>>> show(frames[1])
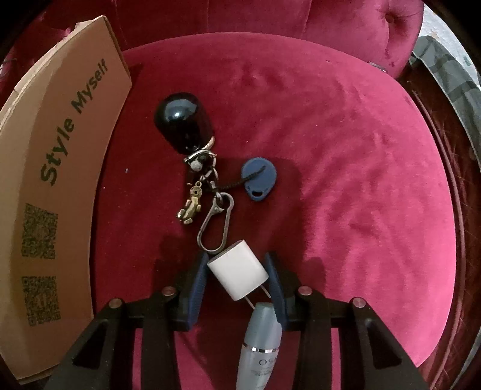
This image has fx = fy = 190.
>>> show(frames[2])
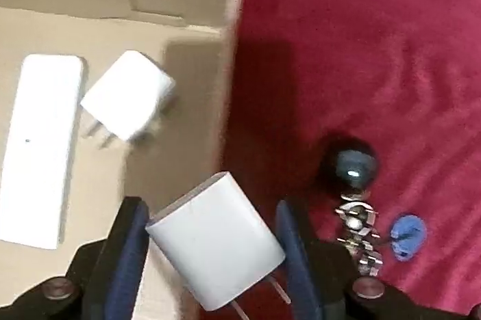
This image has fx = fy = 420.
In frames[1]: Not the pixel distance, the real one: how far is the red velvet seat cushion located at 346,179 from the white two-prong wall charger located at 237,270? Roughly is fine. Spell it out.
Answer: five inches
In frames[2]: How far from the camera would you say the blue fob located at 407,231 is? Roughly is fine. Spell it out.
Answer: ten inches
